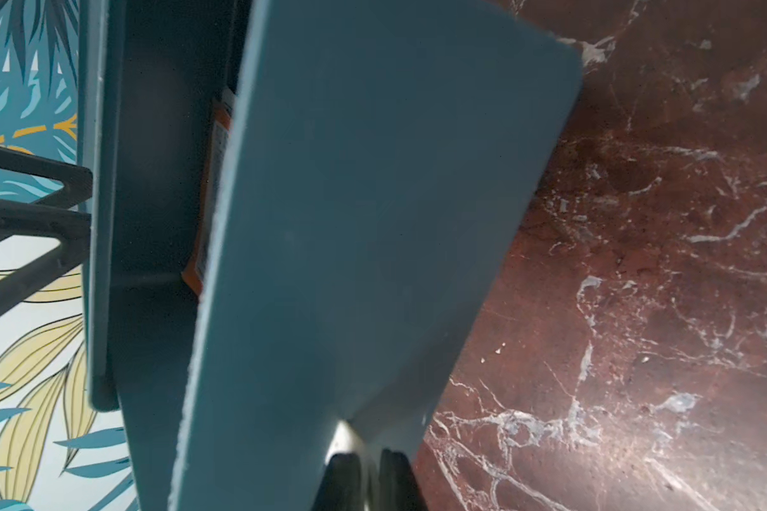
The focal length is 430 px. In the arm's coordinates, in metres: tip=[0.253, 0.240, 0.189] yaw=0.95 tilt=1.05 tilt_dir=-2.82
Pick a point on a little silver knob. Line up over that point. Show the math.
Little silver knob: at (345, 440)
Where the gripper would land: (685, 367)
Offset right in the picture: about -0.005 m
Offset up in the picture: about 0.006 m, ignoring height (the point only appears below the landing spot because of the viewpoint)
Picture right, in the arm's axes = (cos(yaw), sin(yaw)) = (cos(0.95), sin(0.95)) = (0.582, 0.813)
Picture up, in the arm's axes = (-sin(yaw), cos(yaw)) = (-0.813, 0.582)
Move = offset right * picture right + offset up * picture up = -0.005 * (0.582, 0.813) + 0.006 * (-0.813, 0.582) = (-0.008, -0.001) m
Target = tip + move = (0.253, 0.240) + (-0.008, -0.001) = (0.245, 0.239) m
Length of the move = sqrt((-0.008)^2 + (-0.001)^2) = 0.008 m
Already lined up (within 0.02 m)? 0.008 < 0.02, so yes
